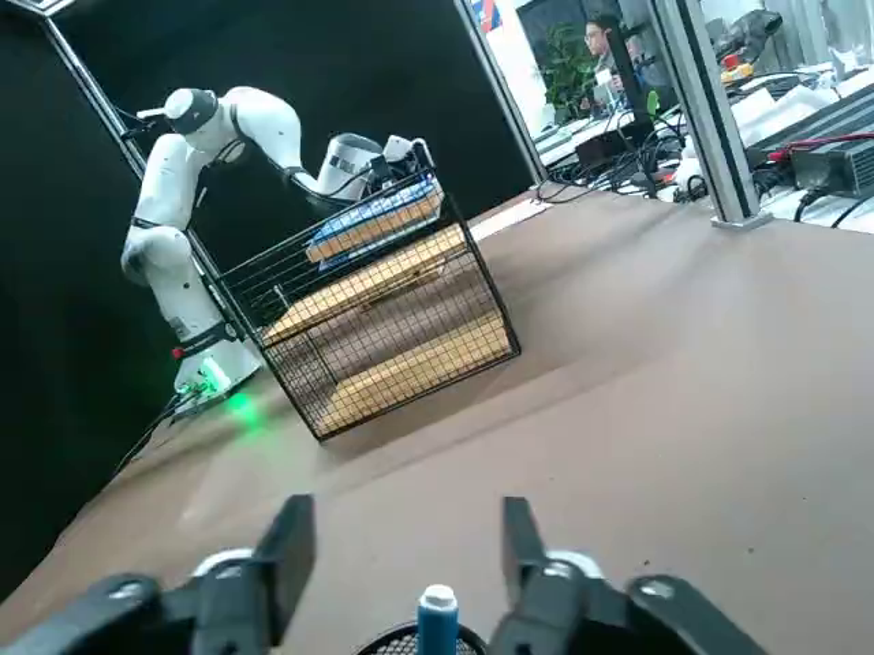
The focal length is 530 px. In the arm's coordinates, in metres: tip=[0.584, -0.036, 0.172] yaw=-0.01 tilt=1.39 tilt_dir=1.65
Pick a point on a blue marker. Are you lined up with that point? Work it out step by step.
Blue marker: pixel (437, 605)
Where the gripper would land if lowered vertically: (461, 597)
Gap right in the image ≈ -0.007 m
Gap up in the image ≈ -0.002 m
Image right, in the arm's axes = (cos(yaw), sin(yaw)) = (cos(-0.01), sin(-0.01)) = (1.000, -0.010)
Image up, in the arm's axes = (-sin(yaw), cos(yaw)) = (0.010, 1.000)
Move = gap right × image right + gap up × image up = -0.007 × (1.000, -0.010) + (-0.002) × (0.010, 1.000) = (-0.007, -0.002) m
Goal = tip + move = (0.584, -0.036) + (-0.007, -0.002) = (0.577, -0.038) m
Distance to move = √((-0.007)² + (-0.002)²) = 0.007 m
Lined up (within 0.02 m)? 0.007 < 0.02, so yes
